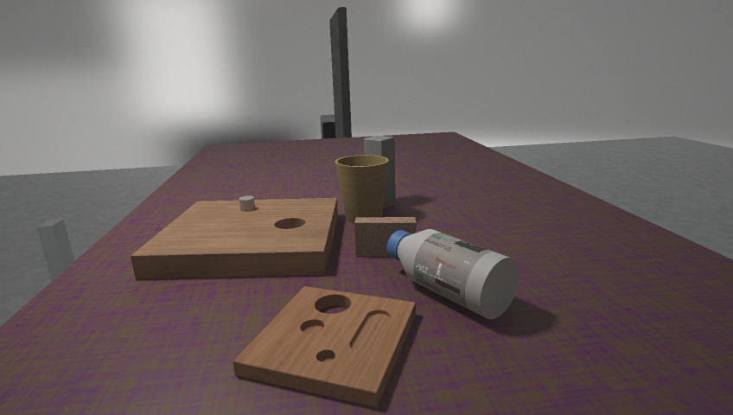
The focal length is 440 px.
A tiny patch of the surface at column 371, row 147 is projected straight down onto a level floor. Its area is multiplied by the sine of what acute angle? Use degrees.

About 0 deg.

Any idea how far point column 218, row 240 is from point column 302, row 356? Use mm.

About 215 mm.

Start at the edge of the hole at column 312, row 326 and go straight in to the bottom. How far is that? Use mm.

About 5 mm.

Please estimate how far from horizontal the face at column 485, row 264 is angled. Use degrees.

About 27 deg.

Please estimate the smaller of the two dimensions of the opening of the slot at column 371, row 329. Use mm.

About 20 mm.

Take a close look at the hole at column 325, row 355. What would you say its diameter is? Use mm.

About 14 mm.

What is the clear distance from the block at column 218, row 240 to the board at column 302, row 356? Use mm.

About 44 mm.

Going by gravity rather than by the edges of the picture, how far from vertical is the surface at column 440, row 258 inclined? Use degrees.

About 41 deg.

